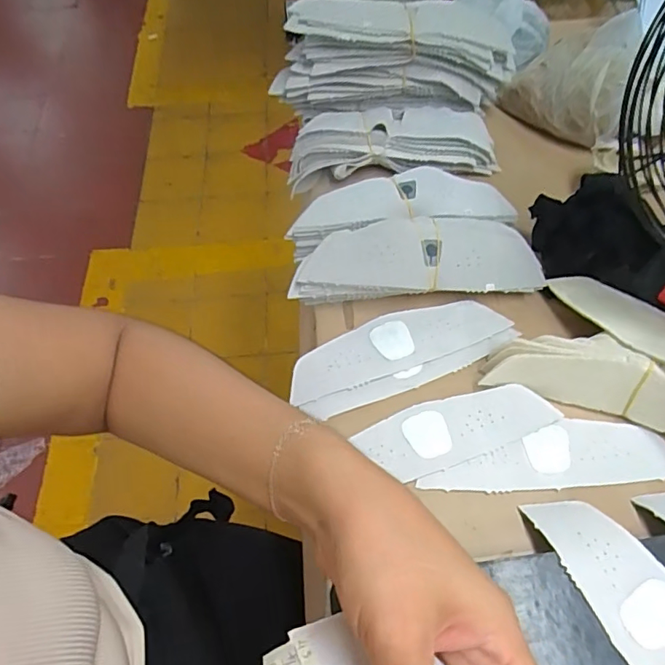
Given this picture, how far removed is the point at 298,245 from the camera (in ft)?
1.61

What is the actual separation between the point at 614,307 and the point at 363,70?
0.34 meters

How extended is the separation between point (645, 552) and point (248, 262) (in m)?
1.34

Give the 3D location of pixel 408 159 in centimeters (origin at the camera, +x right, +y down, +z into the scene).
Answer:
(7.8, -17.2, 53.9)

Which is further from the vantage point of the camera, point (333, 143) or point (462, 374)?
point (333, 143)

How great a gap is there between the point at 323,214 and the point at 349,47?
175 mm

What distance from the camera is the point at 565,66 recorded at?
1.829 feet

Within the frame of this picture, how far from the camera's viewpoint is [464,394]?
41.3 centimetres

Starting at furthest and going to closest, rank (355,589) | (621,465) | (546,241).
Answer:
(546,241) → (621,465) → (355,589)

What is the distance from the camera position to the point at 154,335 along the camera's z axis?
332 mm

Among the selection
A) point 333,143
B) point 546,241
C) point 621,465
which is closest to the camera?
point 621,465

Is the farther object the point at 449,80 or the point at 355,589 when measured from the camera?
the point at 449,80

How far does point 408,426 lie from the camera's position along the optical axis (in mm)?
400

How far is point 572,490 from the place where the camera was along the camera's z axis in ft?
1.19

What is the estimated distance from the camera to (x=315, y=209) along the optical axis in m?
0.50

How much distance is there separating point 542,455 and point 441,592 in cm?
22.9

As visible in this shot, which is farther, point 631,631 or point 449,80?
point 449,80

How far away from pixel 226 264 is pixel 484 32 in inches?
42.62

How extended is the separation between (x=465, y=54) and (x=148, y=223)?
4.122ft

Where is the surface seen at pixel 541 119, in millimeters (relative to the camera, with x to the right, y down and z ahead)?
(228, -229, 579)

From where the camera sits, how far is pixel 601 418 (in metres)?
0.39

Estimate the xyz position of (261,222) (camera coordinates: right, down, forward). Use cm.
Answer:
(-20.2, -31.1, 154.5)

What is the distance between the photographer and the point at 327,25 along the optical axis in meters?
0.53
